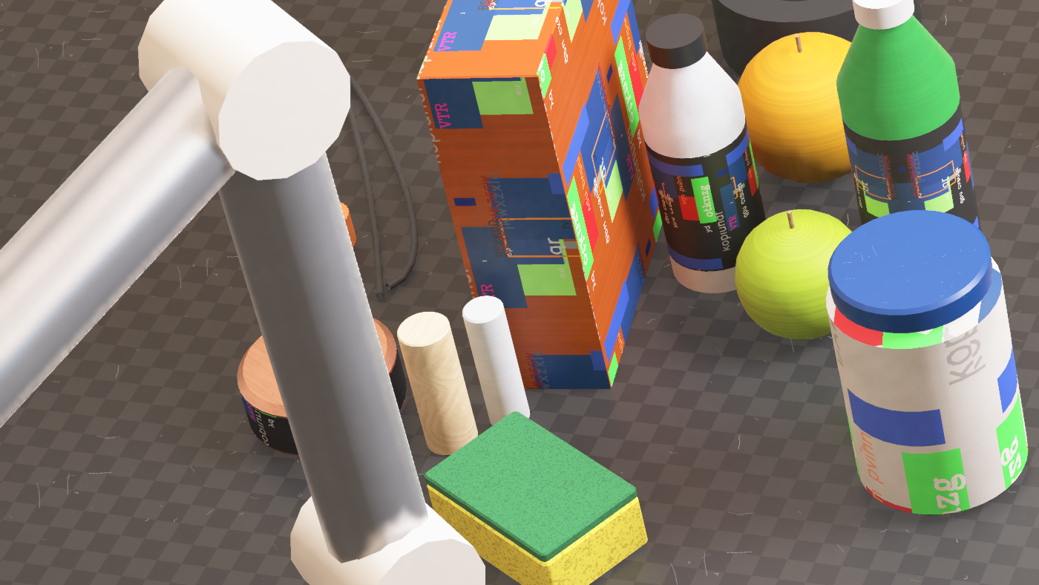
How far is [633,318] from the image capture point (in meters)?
2.299

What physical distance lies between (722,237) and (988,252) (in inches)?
9.23

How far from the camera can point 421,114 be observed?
8.125 ft

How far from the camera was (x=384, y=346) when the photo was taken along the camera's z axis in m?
2.264

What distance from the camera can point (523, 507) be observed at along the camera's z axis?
7.030ft

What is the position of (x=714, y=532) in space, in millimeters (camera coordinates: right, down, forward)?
(96, 119, 2158)

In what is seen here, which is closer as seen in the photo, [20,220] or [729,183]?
[729,183]

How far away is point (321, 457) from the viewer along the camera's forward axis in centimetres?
190.8

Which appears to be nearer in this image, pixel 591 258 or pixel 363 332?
pixel 363 332

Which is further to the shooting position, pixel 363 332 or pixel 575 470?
pixel 575 470

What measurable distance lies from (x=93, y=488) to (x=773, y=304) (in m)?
0.369

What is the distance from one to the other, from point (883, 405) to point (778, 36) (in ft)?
1.212

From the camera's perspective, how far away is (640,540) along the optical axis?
84.82 inches

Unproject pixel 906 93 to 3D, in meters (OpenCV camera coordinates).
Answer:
(0.194, -0.100, 2.187)

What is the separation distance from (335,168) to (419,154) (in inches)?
1.90

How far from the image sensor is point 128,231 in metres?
1.750

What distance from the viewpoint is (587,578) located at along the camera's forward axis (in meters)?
2.140
